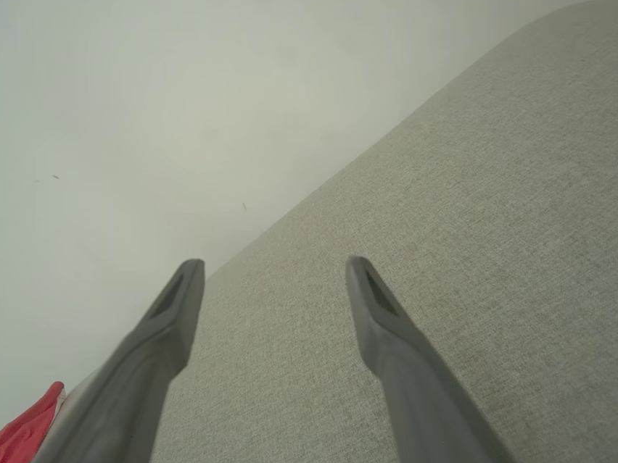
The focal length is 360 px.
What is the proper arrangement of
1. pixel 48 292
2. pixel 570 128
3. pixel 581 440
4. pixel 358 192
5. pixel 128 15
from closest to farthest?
1. pixel 581 440
2. pixel 570 128
3. pixel 358 192
4. pixel 128 15
5. pixel 48 292

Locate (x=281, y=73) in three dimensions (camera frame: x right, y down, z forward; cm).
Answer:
(-4.1, -23.5, 53.9)

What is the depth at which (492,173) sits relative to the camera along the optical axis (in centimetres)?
25.8

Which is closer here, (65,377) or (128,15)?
(128,15)

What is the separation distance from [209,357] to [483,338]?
237 mm

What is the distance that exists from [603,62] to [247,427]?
375 mm

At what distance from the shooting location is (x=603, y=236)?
18.0 centimetres

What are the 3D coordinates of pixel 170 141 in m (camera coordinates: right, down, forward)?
(-0.219, -0.144, 0.560)

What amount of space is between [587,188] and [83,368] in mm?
905

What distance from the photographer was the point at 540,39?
1.221ft

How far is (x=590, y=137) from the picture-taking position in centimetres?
22.9

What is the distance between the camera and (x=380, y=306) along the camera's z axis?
0.089 m

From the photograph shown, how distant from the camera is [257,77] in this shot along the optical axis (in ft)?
1.765

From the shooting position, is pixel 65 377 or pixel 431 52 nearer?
pixel 431 52

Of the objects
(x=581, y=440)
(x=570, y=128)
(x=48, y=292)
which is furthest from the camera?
(x=48, y=292)

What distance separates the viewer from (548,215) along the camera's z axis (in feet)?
0.677

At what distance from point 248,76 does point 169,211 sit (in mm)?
259

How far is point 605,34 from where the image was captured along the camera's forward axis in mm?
305

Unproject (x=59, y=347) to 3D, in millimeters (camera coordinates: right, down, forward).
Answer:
(-536, 248, 702)

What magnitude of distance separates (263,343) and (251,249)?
186mm

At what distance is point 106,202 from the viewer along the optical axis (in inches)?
23.13

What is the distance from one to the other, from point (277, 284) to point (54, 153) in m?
0.466

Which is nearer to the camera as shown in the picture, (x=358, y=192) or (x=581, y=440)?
(x=581, y=440)
